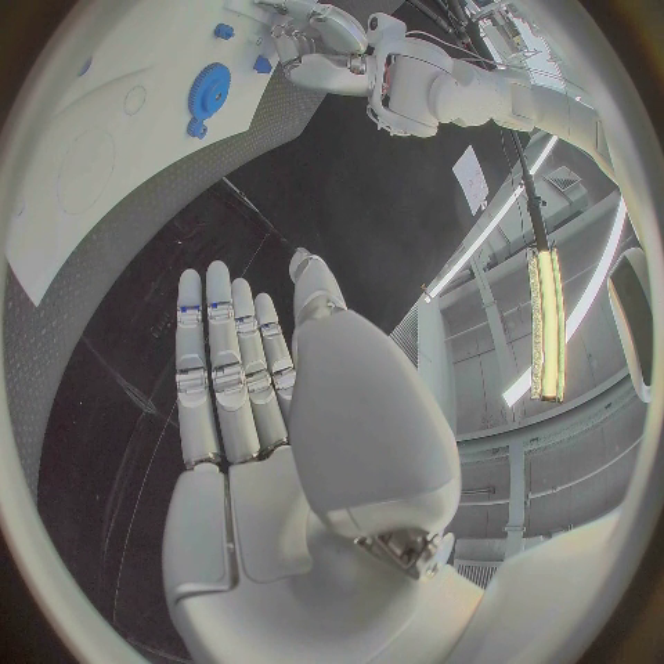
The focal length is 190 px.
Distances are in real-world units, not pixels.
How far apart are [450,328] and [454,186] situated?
2211mm

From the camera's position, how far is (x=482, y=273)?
217.9 centimetres

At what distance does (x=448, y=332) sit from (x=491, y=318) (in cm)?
78.4

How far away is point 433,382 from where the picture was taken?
193.6cm

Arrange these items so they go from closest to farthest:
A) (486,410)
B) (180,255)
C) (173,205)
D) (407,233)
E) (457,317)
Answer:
(173,205)
(180,255)
(407,233)
(486,410)
(457,317)

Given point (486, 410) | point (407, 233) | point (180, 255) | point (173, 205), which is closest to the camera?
point (173, 205)

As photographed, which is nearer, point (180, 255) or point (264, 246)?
point (180, 255)

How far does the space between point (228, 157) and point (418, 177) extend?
3.265 ft

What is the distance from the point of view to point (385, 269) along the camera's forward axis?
3.615 feet

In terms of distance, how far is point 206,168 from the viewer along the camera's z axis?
0.240 m

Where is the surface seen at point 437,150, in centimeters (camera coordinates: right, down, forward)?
(63.2, -82.4, 74.9)

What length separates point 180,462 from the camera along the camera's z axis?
1.626 feet

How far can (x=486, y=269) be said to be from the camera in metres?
2.304

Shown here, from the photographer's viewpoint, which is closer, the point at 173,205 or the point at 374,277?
the point at 173,205

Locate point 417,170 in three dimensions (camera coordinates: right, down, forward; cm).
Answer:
(50.6, -71.7, 81.8)

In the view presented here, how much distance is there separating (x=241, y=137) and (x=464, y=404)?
314.0 cm

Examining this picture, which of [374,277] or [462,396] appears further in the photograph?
[462,396]

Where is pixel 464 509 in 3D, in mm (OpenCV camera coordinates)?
(1664, 1728, 1477)

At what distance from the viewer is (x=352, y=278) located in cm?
111.8

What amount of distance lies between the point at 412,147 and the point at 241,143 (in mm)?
937

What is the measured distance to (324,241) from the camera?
998 millimetres

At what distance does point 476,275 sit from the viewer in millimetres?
2250

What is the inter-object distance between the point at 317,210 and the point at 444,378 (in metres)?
2.301
